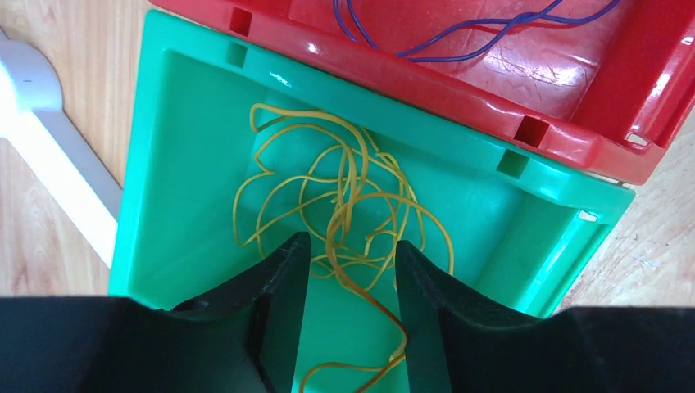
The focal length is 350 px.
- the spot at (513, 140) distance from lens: 3.7 inches.
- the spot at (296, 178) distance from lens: 7.7 inches.
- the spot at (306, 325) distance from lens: 6.9 inches.
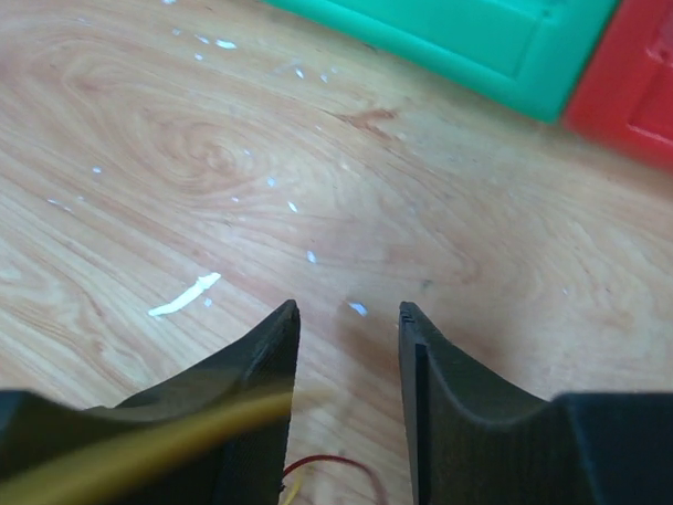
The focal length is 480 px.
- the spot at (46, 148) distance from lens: 8.9 inches.
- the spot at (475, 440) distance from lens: 1.9 inches.
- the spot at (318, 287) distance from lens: 6.9 inches.
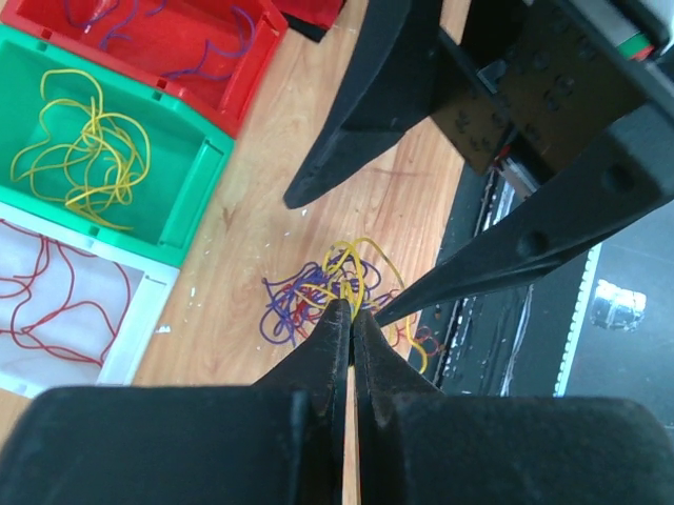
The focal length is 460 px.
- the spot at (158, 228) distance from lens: 16.4 inches.
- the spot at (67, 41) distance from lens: 13.6 inches.
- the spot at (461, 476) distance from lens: 1.2 inches.
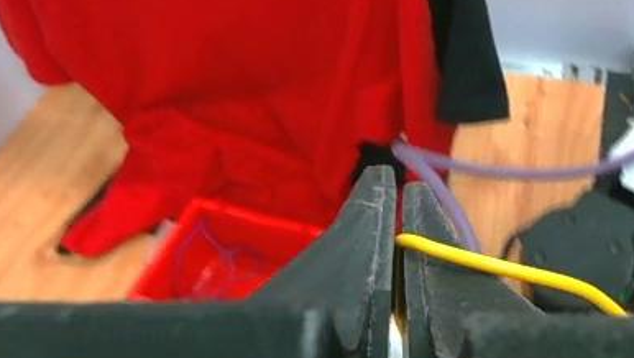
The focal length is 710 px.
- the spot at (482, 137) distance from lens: 31.7 inches.
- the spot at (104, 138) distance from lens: 35.4 inches.
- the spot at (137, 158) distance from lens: 32.6 inches.
